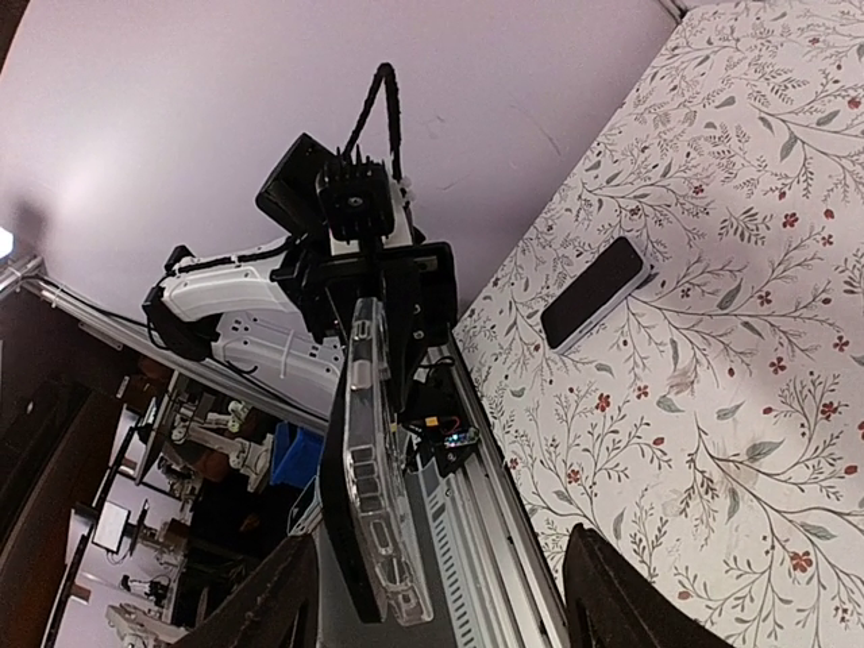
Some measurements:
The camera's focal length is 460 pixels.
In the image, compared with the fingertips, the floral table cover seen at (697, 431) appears higher.
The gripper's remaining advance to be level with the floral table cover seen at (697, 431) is 19.0 cm.
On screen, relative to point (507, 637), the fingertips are higher.
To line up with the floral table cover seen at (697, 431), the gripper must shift right.
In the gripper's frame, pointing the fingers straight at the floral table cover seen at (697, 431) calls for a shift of 21.0 cm right and 12.9 cm down.
